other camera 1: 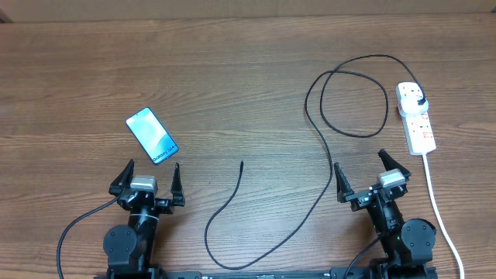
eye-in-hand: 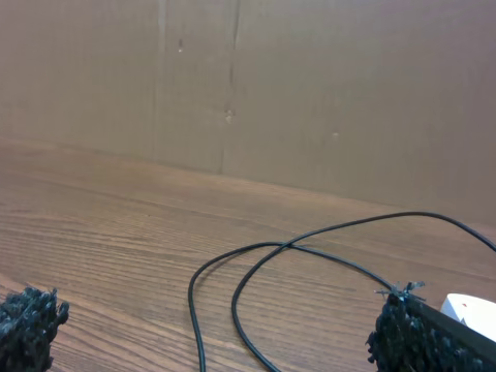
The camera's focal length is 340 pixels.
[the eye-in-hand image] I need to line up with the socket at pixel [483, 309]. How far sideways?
Right 0.26 meters.
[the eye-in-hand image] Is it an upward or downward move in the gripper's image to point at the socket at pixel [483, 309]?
Down.
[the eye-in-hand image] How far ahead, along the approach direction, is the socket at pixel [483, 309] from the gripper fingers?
Roughly 0.18 meters.
